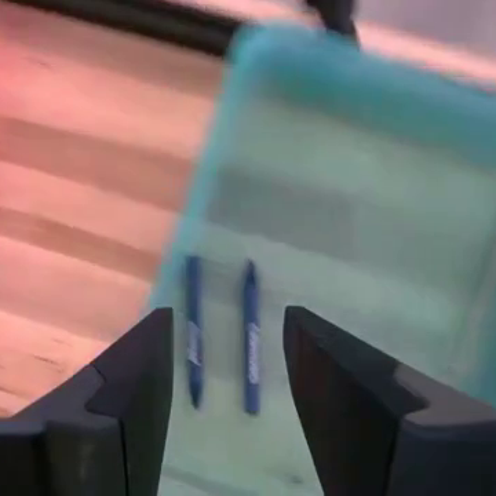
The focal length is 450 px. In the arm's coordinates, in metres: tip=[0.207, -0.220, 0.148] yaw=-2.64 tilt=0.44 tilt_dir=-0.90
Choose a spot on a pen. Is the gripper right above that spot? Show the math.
Pen: pixel (252, 296)
Going straight down, the gripper lands at: (231, 298)
Gap right in the image ≈ 0.013 m
Gap up in the image ≈ 0.001 m
Image right, in the arm's axes = (cos(yaw), sin(yaw)) = (cos(-2.64), sin(-2.64)) = (-0.877, -0.481)
Image up, in the arm's axes = (-sin(yaw), cos(yaw)) = (0.481, -0.877)
Move = gap right * image right + gap up * image up = 0.013 * (-0.877, -0.481) + 0.001 * (0.481, -0.877) = (-0.011, -0.007) m
Goal = tip + move = (0.207, -0.220) + (-0.011, -0.007) = (0.196, -0.227) m
Length of the move = sqrt((-0.011)^2 + (-0.007)^2) = 0.013 m
Lined up (within 0.02 m)? 0.013 < 0.02, so yes
